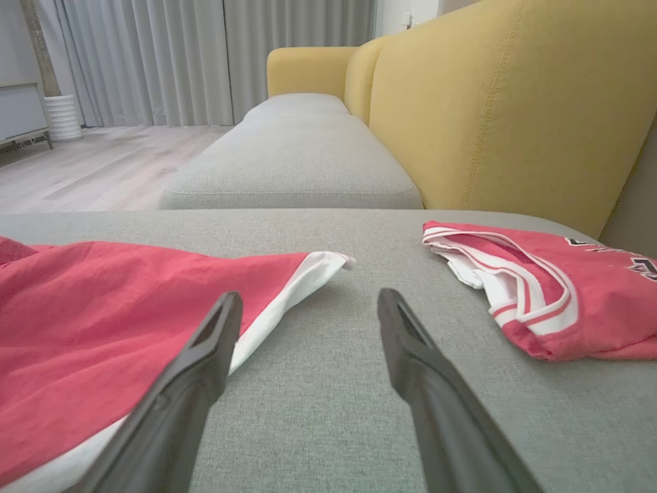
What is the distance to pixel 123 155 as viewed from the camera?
7.948ft

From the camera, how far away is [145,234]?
371 mm

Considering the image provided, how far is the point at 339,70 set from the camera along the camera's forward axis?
2.658 m

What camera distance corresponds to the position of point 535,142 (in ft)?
1.894

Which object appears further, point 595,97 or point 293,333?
point 595,97

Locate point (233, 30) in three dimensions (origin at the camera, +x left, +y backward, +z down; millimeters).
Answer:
(907, -3293, -2057)

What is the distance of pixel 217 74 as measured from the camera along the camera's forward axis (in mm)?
3460

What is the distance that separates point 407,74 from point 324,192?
0.521m

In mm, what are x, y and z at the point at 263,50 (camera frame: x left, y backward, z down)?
(645, -3402, -1917)

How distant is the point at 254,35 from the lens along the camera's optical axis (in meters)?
3.332

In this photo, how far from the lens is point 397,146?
1030 mm

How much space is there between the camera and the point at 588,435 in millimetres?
188

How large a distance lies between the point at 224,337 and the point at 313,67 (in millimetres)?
2939

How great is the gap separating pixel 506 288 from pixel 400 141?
808 millimetres

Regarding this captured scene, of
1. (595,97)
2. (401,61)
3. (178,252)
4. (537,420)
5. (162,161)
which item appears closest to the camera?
(537,420)

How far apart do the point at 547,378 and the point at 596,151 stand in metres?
0.528

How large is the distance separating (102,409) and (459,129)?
652mm

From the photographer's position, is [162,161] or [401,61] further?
[162,161]

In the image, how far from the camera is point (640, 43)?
1.706 feet

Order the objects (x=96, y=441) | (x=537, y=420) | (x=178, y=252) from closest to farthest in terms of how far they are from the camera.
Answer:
(x=96, y=441) < (x=537, y=420) < (x=178, y=252)

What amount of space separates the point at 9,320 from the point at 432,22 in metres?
1.052

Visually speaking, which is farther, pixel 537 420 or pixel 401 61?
pixel 401 61

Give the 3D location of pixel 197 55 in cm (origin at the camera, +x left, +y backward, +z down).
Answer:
(129.1, -335.9, -187.4)
